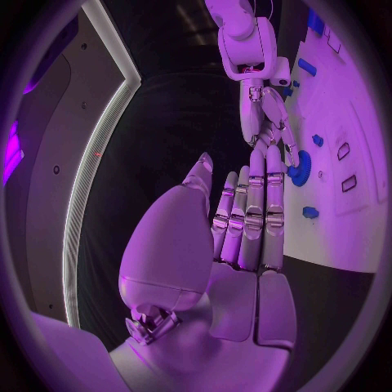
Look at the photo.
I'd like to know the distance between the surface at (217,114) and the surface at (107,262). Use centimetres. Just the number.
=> 139.6
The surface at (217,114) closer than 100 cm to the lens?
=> yes
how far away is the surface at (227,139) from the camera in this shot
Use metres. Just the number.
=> 0.713
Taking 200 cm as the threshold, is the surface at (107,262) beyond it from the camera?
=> no
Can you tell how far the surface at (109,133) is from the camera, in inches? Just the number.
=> 39.8
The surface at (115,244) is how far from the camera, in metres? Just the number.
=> 0.767
